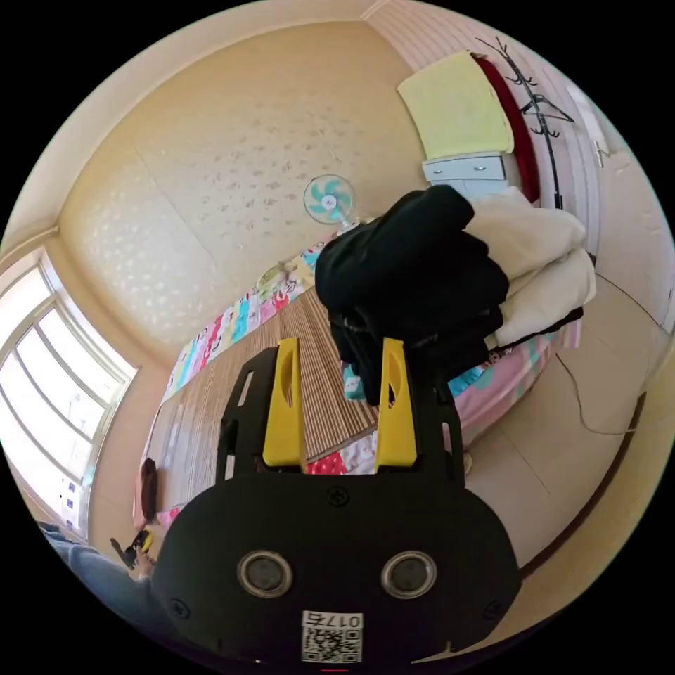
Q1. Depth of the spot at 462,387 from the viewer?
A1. 27.0 cm

